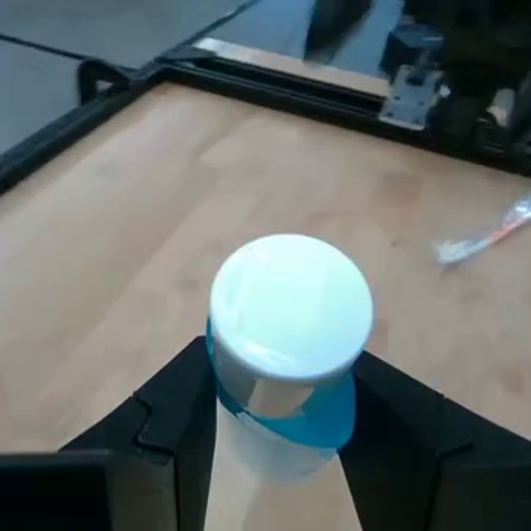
(1) From this photo, how wide is the white cap?
A) 0.9 in
B) 1.6 in
C) 0.5 in
Solution: A) 0.9 in
